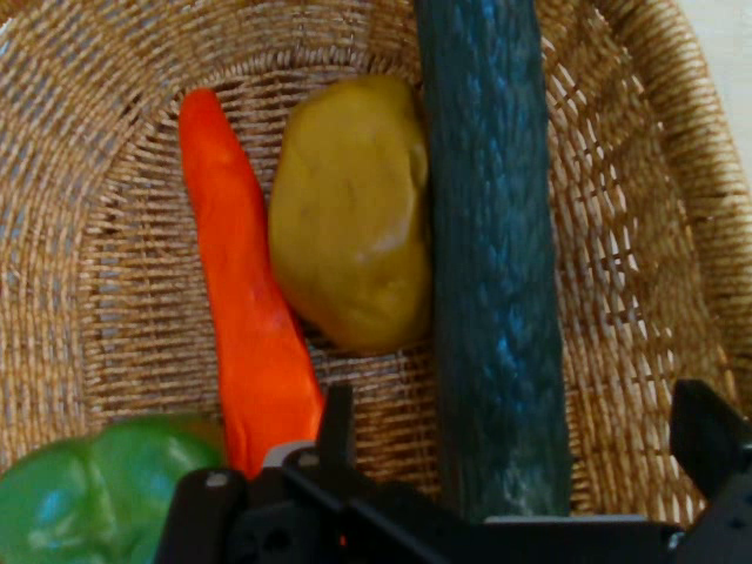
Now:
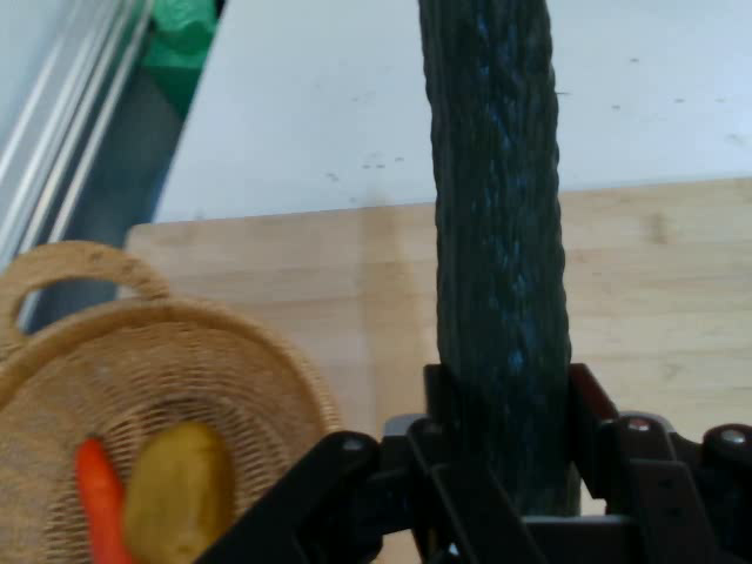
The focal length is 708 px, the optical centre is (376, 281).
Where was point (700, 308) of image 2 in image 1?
out of view
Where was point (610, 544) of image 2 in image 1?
on the gripper
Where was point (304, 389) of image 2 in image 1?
[614, 19]
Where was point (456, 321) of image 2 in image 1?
moved
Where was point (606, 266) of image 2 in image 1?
out of view
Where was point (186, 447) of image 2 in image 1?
[369, 104]
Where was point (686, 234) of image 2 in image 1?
out of view
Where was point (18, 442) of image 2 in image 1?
[51, 79]
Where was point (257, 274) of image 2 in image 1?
out of view
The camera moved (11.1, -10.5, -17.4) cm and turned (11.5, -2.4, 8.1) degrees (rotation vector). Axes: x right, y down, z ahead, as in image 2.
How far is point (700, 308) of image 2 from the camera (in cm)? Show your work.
Same point in image 1: out of view, so can't triangulate
Depth ≈ 43.9 cm
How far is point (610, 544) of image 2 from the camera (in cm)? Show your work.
Same point in image 1: it moves with the camera, so can't triangulate
Depth ≈ 10.5 cm
